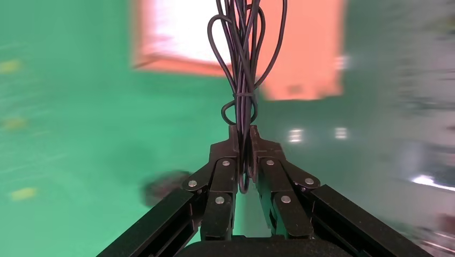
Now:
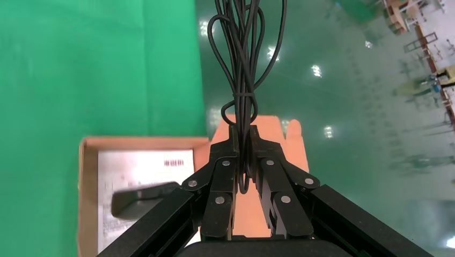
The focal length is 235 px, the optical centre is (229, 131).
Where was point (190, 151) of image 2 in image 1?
out of view
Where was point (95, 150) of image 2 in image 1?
out of view
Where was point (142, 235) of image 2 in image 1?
on the gripper
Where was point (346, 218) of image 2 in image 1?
on the gripper
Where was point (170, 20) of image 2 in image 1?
out of view
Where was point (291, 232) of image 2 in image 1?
on the gripper
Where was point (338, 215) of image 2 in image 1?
on the gripper
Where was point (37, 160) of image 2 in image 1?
out of view
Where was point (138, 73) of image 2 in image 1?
out of view
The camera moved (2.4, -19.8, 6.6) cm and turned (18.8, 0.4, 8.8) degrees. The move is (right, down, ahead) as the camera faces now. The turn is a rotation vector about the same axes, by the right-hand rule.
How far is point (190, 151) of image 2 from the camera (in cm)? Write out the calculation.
Match in image 1: out of view, so can't triangulate
Depth by eye ≈ 40.7 cm
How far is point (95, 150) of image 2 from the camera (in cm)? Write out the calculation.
Match in image 1: out of view, so can't triangulate
Depth by eye ≈ 31.8 cm
